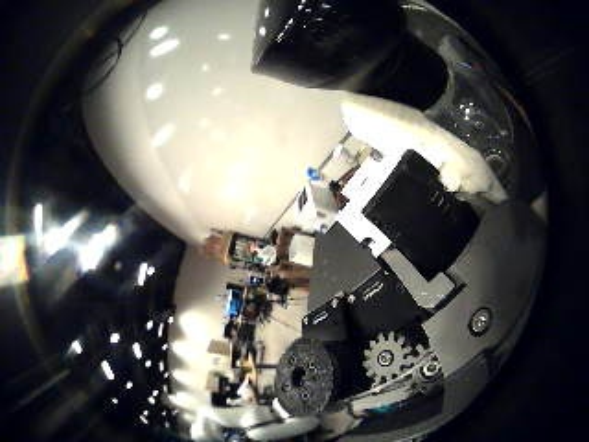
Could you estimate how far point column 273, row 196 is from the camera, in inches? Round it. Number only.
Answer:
48
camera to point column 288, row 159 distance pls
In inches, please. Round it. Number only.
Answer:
33
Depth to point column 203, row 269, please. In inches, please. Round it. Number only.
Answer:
209
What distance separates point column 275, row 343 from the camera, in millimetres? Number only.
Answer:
2512
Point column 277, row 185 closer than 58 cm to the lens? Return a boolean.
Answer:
False
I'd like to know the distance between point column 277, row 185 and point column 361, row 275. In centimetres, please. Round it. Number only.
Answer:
86
